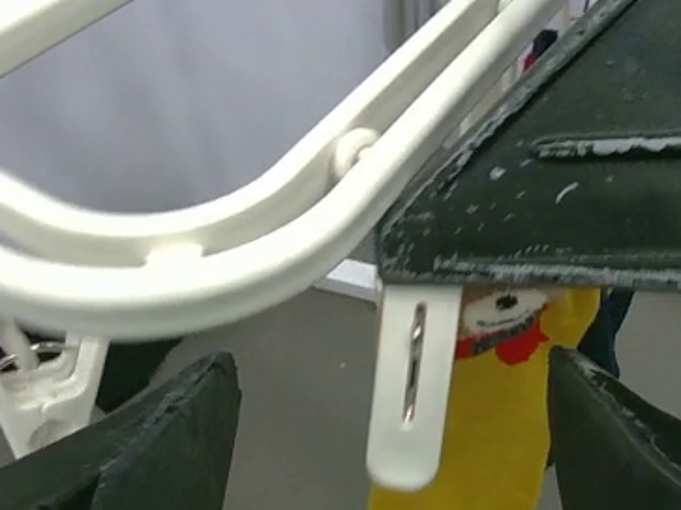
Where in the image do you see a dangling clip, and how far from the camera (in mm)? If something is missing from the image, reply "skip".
(x=409, y=383), 145mm
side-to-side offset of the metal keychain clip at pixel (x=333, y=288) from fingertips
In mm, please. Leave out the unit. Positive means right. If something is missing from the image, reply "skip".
skip
